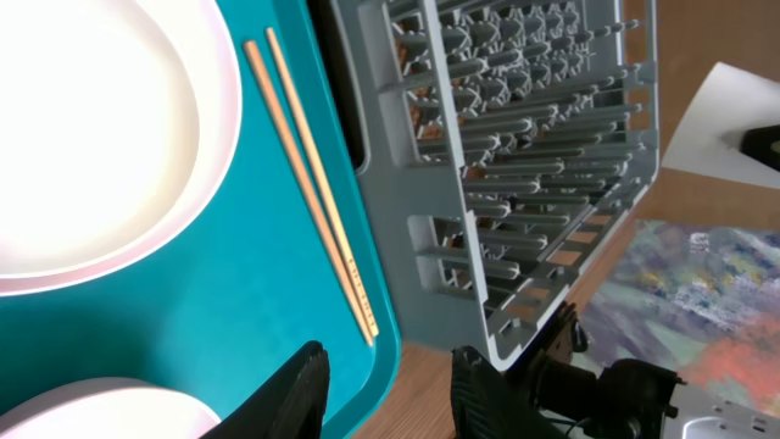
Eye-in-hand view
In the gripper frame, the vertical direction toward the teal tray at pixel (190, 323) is down.
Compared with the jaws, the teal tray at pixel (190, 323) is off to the left.
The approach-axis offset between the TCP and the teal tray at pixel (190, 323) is 108mm.
